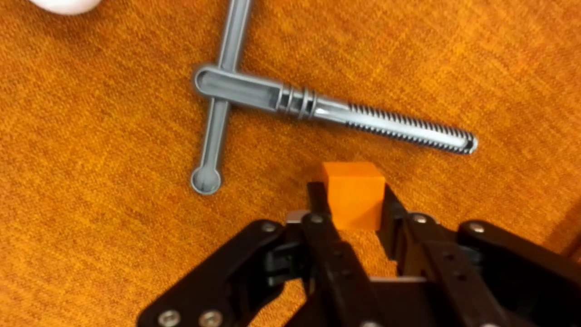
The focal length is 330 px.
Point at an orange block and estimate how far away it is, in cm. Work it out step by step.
Location: (354, 180)
Opposite edges: (353, 162), (353, 229)
Apparent size = 229 - 162 = 67 px
Physical size: about 3.3 cm
Distance from the camera = focal length * physical size / apparent size = 330 * 3.3 / 67 = 16.3 cm
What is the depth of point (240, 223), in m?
0.186
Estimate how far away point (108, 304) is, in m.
0.192
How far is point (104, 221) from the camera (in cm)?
17.9
